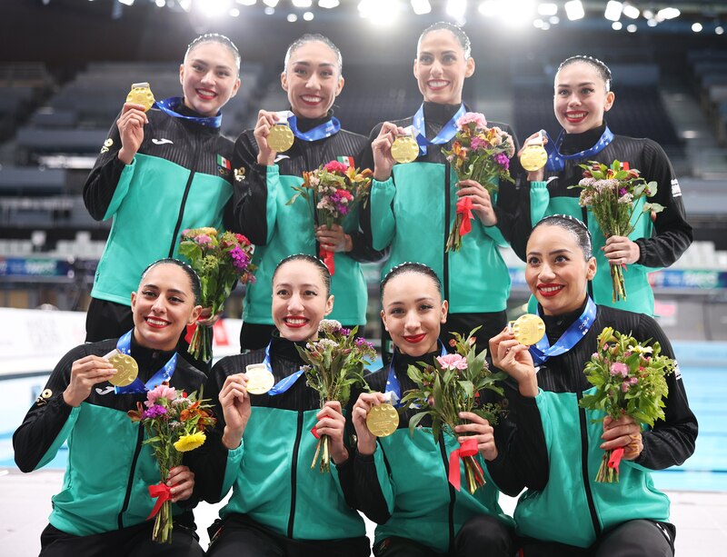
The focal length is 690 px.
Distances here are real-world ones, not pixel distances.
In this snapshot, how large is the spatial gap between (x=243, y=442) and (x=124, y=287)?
3.84 feet

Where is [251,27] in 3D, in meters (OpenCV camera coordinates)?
(-4.10, -9.17, 25.22)

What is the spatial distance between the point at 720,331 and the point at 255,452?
1726 cm

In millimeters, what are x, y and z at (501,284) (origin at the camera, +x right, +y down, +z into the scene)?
(716, 33, 3588)

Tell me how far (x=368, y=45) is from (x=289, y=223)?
964 inches

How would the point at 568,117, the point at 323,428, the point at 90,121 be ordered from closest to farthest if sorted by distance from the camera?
the point at 323,428 < the point at 568,117 < the point at 90,121

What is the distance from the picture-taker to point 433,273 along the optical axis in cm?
311

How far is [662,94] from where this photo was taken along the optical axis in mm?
26312

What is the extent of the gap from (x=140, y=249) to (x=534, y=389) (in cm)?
220

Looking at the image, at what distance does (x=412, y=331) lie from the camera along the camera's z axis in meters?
2.93

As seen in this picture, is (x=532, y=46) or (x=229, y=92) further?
(x=532, y=46)

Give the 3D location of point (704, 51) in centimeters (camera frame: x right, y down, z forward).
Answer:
(1264, -841, 2553)

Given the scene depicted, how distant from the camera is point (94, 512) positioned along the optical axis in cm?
290

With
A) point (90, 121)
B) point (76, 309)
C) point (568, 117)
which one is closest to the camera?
point (568, 117)

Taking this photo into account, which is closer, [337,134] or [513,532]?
[513,532]

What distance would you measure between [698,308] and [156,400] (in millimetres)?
17411

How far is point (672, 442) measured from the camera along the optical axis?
271 cm

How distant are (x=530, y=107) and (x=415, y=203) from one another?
23021 mm

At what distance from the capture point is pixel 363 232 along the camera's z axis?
3.69 meters

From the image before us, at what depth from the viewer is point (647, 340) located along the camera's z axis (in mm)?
2607

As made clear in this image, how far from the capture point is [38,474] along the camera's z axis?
17.0ft

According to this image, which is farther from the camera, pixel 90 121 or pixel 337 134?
pixel 90 121

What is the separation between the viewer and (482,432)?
2.59 meters
